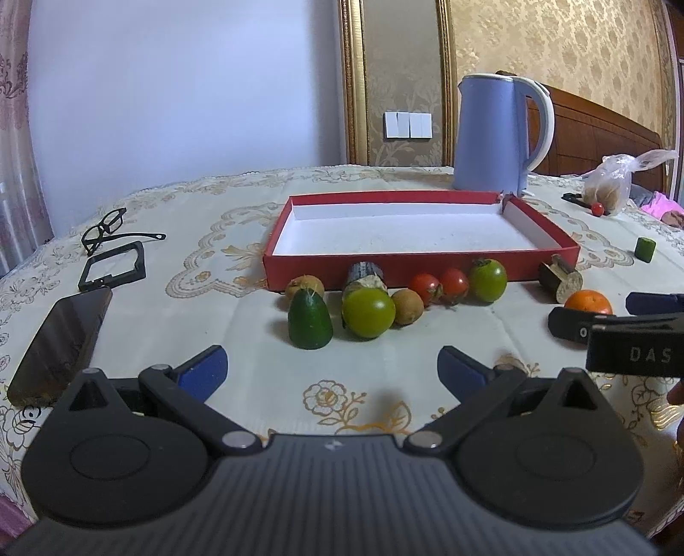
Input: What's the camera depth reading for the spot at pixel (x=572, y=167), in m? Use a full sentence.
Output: The depth at the spot at pixel (x=572, y=167) is 1.085 m.
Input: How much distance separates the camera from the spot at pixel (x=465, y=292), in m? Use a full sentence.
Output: The picture puts the spot at pixel (x=465, y=292) at a depth of 0.239 m.
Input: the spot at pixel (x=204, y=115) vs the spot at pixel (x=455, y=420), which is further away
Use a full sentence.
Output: Of the spot at pixel (x=204, y=115) and the spot at pixel (x=455, y=420), the one farther from the camera is the spot at pixel (x=204, y=115).
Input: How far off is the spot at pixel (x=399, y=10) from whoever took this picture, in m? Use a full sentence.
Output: The spot at pixel (x=399, y=10) sits 0.788 m from the camera.
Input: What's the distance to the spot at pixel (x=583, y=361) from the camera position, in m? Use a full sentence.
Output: The estimated depth of the spot at pixel (x=583, y=361) from the camera is 0.170 m.
